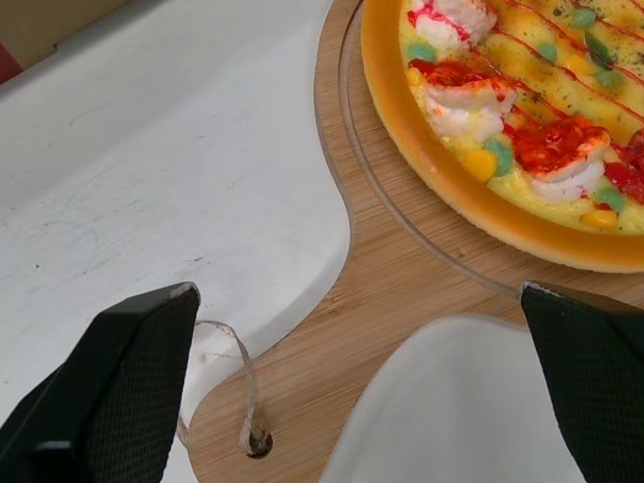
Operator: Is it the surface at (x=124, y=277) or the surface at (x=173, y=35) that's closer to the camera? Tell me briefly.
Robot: The surface at (x=124, y=277), it seems.
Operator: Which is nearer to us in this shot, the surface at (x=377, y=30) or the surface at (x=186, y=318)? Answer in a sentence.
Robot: The surface at (x=186, y=318) is closer.
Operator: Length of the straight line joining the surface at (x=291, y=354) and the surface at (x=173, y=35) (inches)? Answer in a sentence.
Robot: It comes to 5.4 inches.
